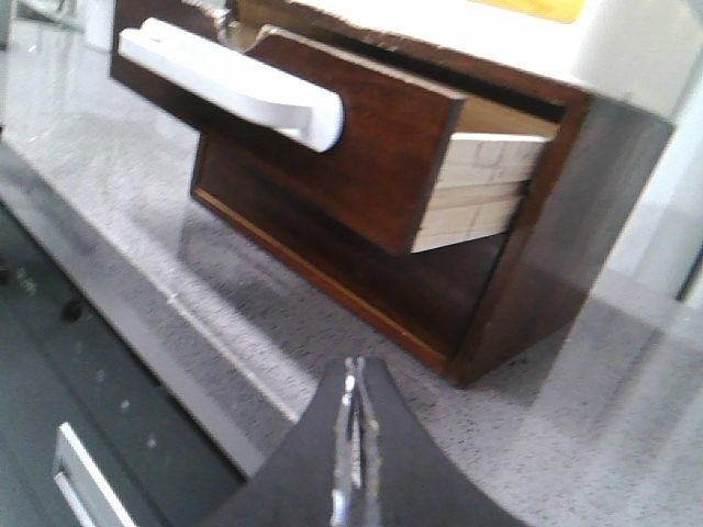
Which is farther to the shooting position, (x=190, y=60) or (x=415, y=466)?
(x=190, y=60)

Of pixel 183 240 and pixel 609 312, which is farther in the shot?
pixel 609 312

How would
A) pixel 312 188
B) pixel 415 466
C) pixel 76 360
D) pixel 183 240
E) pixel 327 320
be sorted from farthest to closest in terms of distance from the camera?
pixel 76 360
pixel 183 240
pixel 327 320
pixel 312 188
pixel 415 466

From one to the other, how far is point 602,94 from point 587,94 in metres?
0.034

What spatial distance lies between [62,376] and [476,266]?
452 mm

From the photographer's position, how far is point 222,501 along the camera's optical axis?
0.378m

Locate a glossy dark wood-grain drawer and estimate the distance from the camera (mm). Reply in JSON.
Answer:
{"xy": [364, 144], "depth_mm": 272}

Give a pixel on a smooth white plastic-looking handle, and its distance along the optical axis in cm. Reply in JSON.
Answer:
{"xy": [237, 83], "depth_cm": 28.8}

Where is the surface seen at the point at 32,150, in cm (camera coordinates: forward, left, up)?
(56.5, 33.6, 10.5)

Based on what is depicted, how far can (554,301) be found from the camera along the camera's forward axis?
45.9cm

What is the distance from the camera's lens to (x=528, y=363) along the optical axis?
1.454ft

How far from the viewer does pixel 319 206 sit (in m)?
0.303

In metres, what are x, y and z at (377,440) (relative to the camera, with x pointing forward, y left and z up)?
(0.081, -0.003, -0.028)

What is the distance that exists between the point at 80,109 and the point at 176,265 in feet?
1.457

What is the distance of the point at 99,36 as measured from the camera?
120.5cm

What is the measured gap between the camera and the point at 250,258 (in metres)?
0.475

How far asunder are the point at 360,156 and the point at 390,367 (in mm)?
169

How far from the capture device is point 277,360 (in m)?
0.353

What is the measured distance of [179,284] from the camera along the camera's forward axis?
1.335 ft
